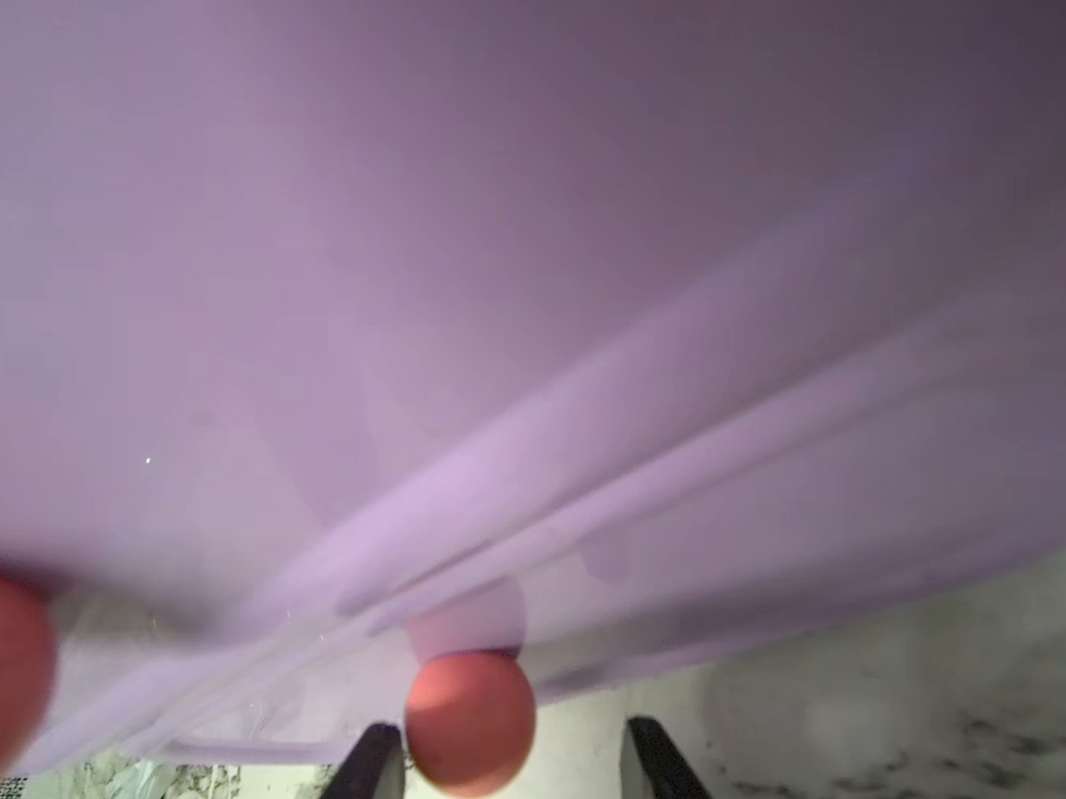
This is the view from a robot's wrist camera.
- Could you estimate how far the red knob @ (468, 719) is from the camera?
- approx. 8.9 centimeters
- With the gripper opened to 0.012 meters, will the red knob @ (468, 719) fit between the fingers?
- no
